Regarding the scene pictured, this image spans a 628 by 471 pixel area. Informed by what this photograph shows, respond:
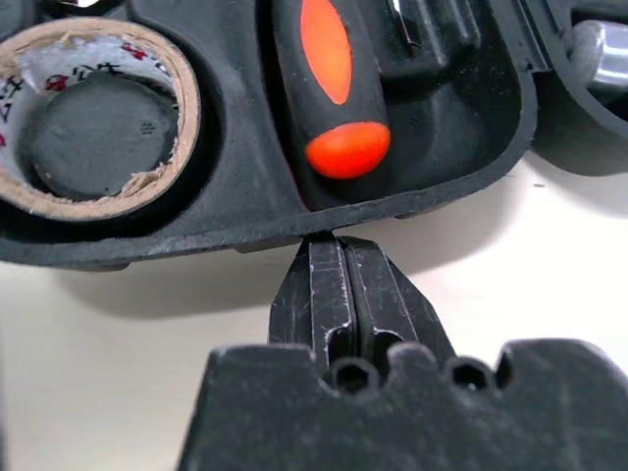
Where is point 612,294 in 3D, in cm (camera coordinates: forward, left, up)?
(11.5, -9.1, -1.8)

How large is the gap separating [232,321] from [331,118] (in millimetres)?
60

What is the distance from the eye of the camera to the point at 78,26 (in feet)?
0.313

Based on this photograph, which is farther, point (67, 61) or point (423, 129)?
point (423, 129)

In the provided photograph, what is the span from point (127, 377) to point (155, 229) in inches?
1.57

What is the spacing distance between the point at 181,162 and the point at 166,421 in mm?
66

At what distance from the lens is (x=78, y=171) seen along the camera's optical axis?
0.101 m

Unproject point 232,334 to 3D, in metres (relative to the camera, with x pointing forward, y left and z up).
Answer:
(0.105, 0.021, -0.027)

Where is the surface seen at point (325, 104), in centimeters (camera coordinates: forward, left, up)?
(10.1, -0.4, 3.4)

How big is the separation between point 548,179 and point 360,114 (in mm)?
72

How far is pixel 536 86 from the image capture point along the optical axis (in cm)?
11.7

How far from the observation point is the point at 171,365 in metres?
0.102

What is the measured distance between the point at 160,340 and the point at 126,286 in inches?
0.70

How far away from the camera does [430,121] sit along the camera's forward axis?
12.6 centimetres

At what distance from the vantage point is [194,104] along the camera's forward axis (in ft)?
0.316

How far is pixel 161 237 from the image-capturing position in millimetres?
84

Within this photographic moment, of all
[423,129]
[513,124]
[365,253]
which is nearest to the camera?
[365,253]

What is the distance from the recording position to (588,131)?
114mm

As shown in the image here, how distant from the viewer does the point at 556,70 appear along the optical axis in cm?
11.4

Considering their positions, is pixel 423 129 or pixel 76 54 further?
pixel 423 129

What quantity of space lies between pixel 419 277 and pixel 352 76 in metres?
0.059

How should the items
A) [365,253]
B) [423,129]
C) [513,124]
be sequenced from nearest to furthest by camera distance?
[365,253]
[513,124]
[423,129]

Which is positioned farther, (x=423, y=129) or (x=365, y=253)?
(x=423, y=129)
